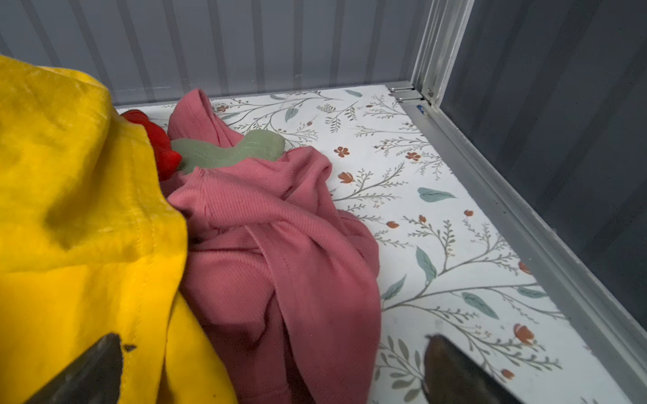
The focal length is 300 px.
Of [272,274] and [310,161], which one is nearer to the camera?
[272,274]

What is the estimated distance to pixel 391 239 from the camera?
0.267m

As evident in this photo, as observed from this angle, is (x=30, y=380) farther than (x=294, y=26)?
No

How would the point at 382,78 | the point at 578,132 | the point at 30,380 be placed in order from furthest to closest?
1. the point at 382,78
2. the point at 578,132
3. the point at 30,380

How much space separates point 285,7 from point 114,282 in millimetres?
381

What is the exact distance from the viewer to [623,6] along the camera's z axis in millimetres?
261

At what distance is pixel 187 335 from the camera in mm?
137

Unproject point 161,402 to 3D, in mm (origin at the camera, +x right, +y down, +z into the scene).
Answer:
(-75, 86, 136)

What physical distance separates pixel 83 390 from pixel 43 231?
0.070 metres

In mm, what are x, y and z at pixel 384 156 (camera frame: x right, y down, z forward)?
(62, -47, 340)

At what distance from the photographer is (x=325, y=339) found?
0.178 m

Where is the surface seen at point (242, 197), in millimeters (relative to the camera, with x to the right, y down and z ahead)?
(-45, -2, 162)

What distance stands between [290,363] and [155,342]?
75 mm

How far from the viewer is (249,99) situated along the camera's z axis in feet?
1.334

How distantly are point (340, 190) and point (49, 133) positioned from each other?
228 mm

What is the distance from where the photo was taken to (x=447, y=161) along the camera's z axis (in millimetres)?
350

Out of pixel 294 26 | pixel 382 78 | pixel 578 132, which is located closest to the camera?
pixel 578 132

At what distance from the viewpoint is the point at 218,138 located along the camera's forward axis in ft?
1.058

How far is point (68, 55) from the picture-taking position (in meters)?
0.353

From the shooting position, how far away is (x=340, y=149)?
0.343 meters

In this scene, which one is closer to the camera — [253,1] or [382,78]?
[253,1]

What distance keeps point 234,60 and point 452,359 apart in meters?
0.429

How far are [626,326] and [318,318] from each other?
0.249m
